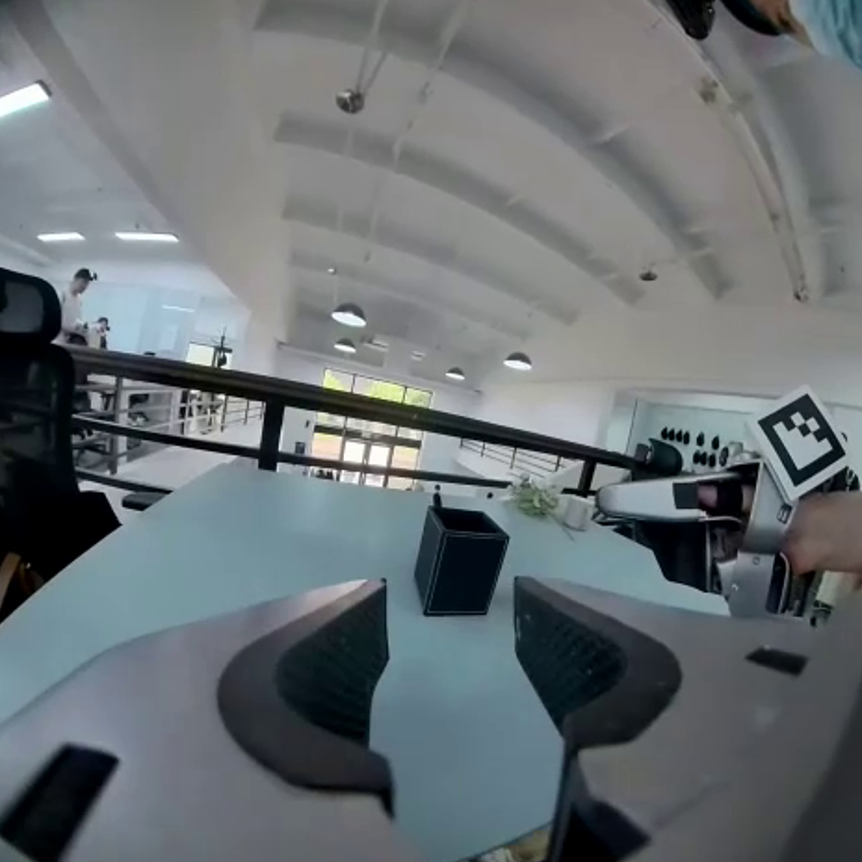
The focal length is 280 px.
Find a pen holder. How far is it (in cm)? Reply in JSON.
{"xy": [461, 561], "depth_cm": 32.6}
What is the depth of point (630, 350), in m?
4.841
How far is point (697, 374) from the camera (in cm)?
399.8
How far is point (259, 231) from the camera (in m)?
2.887
